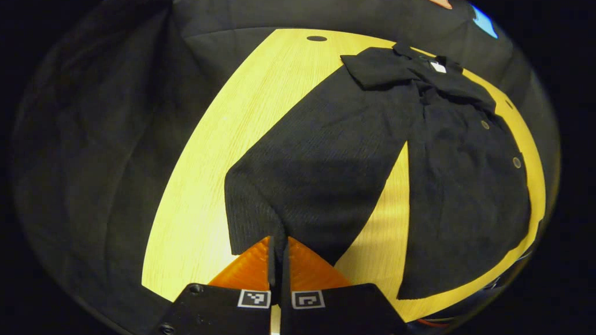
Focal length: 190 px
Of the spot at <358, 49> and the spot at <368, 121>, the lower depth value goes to the spot at <368, 121>.
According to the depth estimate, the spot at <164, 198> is 15cm from the camera.
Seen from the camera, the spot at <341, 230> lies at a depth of 14cm.
